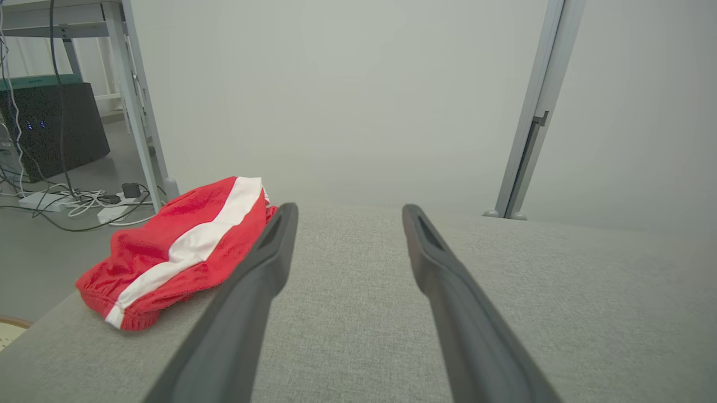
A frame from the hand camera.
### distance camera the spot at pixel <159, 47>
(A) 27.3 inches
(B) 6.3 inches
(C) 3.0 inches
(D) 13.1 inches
(A) 27.3 inches

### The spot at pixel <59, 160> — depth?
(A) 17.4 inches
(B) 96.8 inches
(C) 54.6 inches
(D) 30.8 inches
(C) 54.6 inches

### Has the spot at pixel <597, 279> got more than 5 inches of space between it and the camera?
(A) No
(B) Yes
(B) Yes

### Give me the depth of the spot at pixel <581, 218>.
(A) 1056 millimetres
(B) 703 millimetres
(B) 703 millimetres

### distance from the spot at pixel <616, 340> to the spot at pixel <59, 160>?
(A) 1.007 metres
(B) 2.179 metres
(B) 2.179 metres

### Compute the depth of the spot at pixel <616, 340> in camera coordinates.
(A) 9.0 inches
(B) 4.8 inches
(A) 9.0 inches

